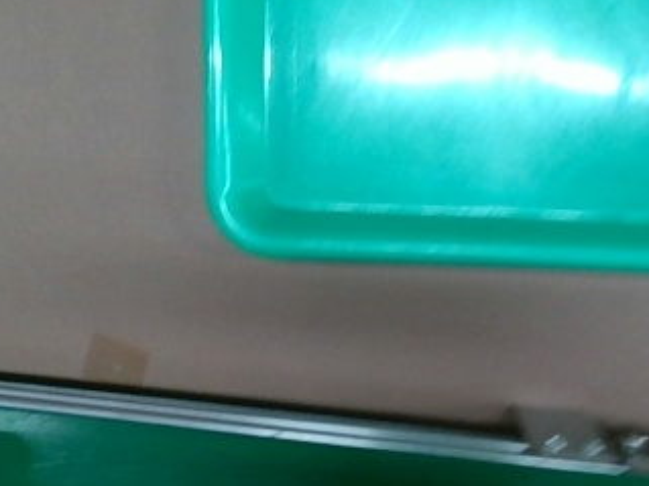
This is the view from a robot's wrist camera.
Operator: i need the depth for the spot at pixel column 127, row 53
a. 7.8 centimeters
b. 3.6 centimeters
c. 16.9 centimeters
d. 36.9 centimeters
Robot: d.
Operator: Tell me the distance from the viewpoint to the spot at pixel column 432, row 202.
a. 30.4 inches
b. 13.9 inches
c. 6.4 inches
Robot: b.
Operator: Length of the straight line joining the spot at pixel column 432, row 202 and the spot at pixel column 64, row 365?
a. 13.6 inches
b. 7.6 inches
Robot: b.
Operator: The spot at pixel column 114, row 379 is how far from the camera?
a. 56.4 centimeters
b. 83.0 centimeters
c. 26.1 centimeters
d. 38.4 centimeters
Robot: d.
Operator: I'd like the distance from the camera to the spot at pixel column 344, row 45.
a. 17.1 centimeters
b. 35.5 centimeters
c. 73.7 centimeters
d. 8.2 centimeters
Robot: b.
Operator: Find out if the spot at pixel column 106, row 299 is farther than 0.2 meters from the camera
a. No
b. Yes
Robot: b.
